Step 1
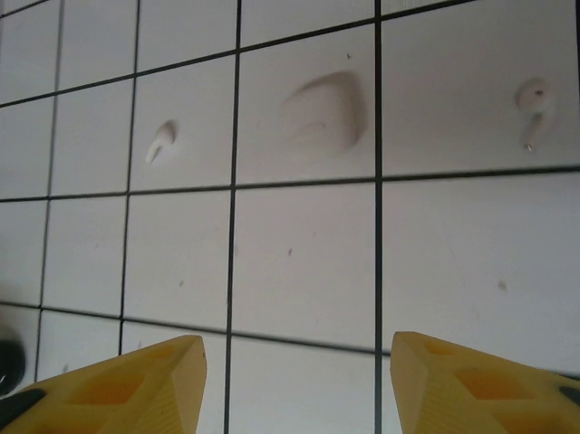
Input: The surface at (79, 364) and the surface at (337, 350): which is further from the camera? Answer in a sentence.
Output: From the camera's viewpoint, the farther of the surface at (79, 364) and the surface at (337, 350) is the surface at (79, 364).
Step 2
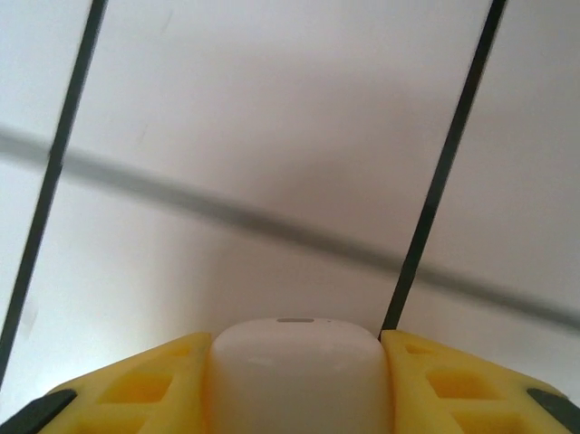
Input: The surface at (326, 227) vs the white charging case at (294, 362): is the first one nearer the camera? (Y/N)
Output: N
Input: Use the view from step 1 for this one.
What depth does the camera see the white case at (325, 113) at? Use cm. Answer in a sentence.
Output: The camera is separated from the white case at (325, 113) by 22.6 centimeters.
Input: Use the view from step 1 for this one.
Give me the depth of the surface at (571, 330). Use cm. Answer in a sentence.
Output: The surface at (571, 330) lies at roughly 16.9 centimeters from the camera.
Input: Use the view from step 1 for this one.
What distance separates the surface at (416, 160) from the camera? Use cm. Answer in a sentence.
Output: Seen from the camera, the surface at (416, 160) lies at a depth of 20.3 centimeters.
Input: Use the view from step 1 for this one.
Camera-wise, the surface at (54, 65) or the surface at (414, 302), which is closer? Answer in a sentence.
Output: Of the surface at (54, 65) and the surface at (414, 302), the one in front from the camera's view is the surface at (414, 302).
